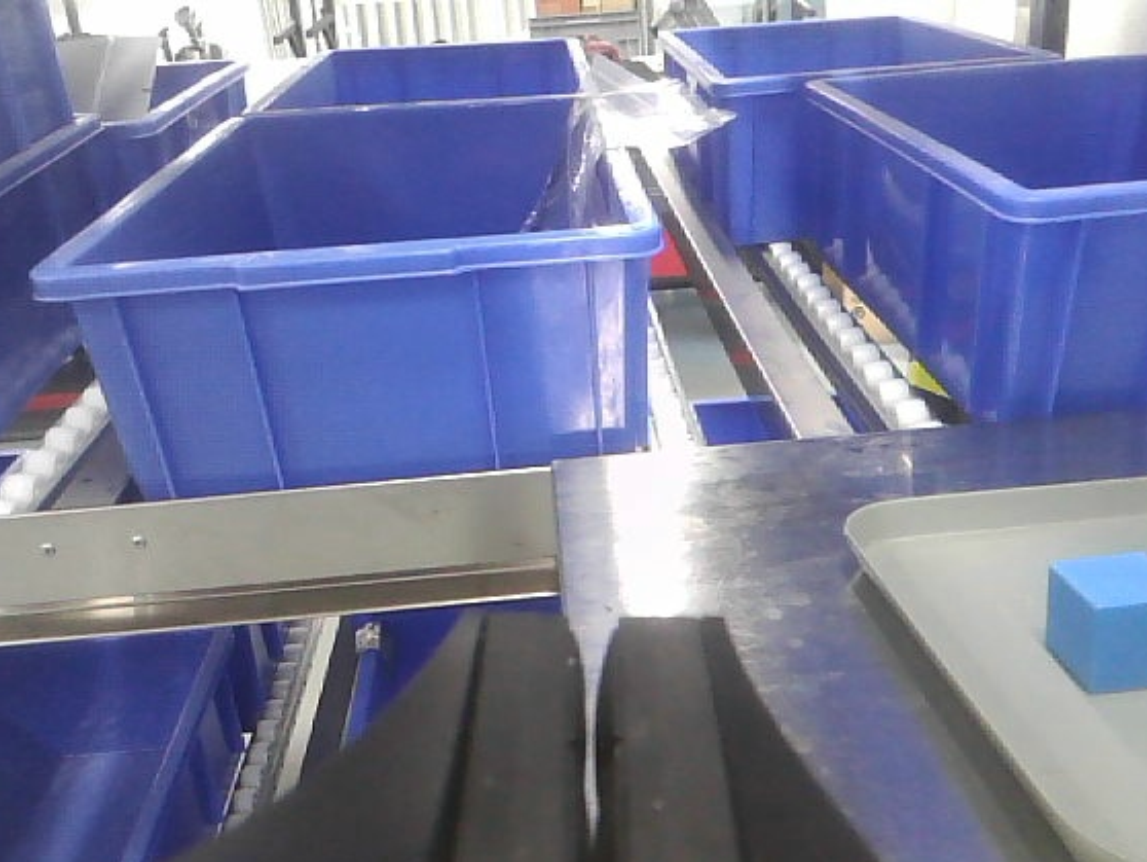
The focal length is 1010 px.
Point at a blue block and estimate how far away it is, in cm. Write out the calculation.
Pixel: (1123, 616)
Edges: (1122, 554), (1122, 690)
Span in the image = 690 − 554 = 136 px
Real span ≈ 4.8 cm
Distance = focal length × real span / span in the image = 1010 × 4.8 / 136 = 35.6 cm
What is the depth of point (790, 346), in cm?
76.8
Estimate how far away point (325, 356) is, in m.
0.60
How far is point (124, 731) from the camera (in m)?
1.22
